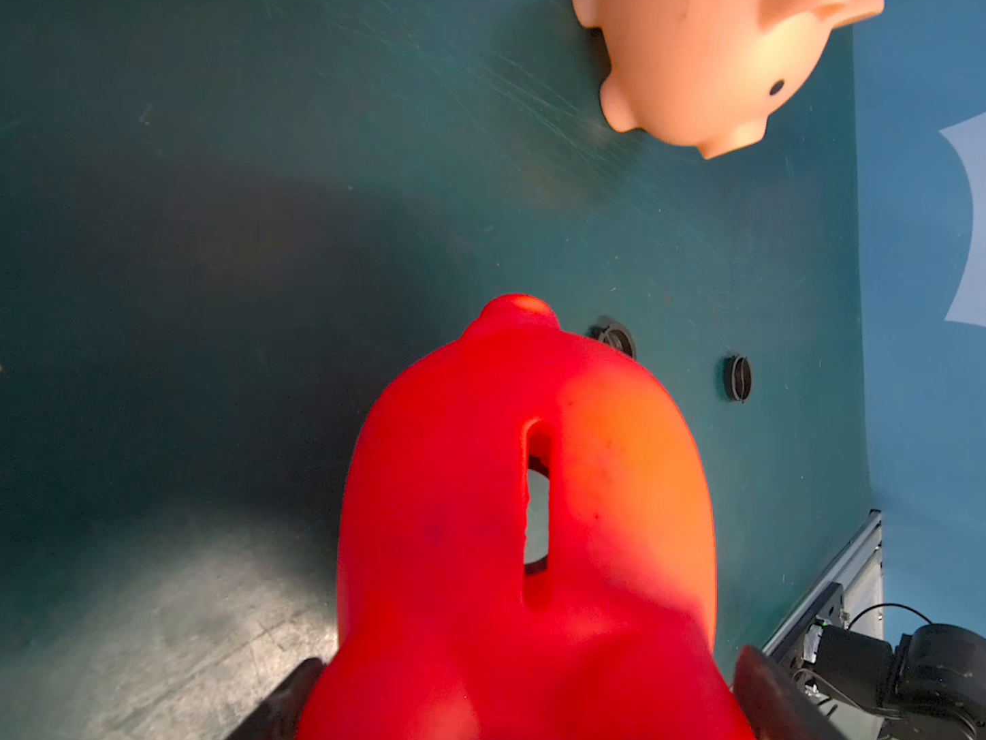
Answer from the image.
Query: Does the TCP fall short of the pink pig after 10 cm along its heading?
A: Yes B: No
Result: A: Yes
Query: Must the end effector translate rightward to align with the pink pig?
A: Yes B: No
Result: A: Yes
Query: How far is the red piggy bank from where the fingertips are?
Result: 2.3 cm
